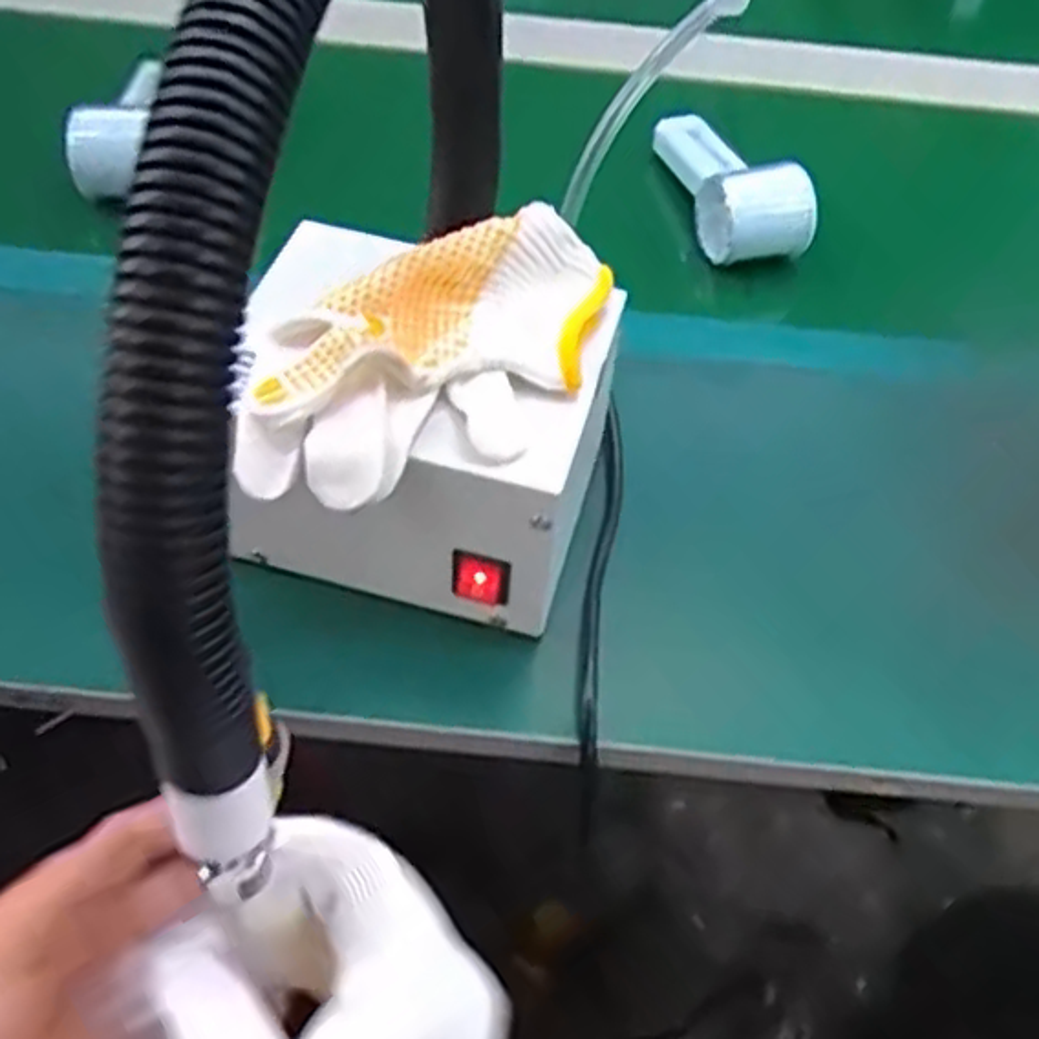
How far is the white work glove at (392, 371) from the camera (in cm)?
42.1
